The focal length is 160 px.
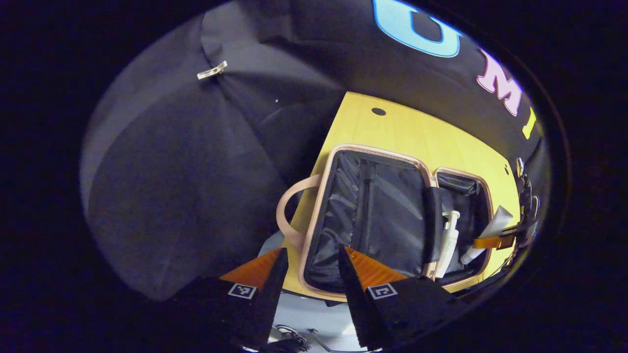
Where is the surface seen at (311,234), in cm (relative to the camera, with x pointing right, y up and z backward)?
(-0.9, -9.0, -22.1)

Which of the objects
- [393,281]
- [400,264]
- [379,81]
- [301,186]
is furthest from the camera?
[379,81]

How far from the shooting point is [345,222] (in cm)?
24.4

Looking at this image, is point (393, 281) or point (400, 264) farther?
point (400, 264)

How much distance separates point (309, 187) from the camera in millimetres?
295

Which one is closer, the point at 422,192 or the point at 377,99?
the point at 422,192

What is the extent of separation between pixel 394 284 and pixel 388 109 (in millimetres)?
588

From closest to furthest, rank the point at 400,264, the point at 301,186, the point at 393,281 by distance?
the point at 393,281 < the point at 400,264 < the point at 301,186

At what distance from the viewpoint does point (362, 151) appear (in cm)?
31.7

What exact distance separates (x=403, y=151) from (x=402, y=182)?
0.167m

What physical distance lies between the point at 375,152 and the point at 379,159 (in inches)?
0.84

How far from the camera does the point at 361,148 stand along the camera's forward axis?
316 mm

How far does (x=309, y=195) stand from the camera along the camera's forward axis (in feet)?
1.031

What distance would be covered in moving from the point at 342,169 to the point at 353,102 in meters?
0.369

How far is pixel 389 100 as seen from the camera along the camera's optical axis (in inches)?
19.15

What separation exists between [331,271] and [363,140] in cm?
35.8

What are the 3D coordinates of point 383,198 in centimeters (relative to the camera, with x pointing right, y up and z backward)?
(11.7, -3.8, -26.4)

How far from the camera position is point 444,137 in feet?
1.423

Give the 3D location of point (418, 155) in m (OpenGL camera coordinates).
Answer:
(0.293, 0.080, -0.391)

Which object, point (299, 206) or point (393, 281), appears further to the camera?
point (299, 206)

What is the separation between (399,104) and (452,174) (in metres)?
0.375

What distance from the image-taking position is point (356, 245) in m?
0.223

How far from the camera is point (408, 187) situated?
276 mm
